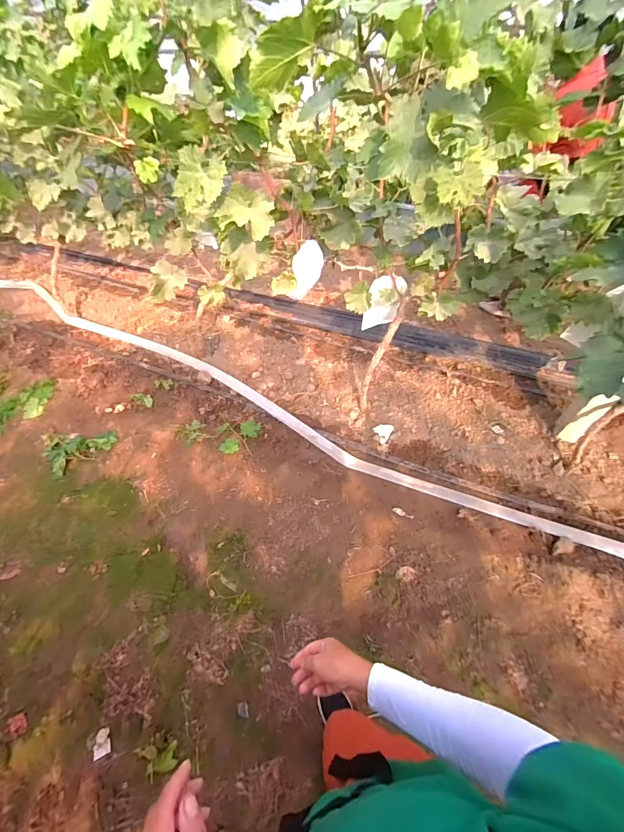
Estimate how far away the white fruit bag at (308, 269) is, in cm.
162.0
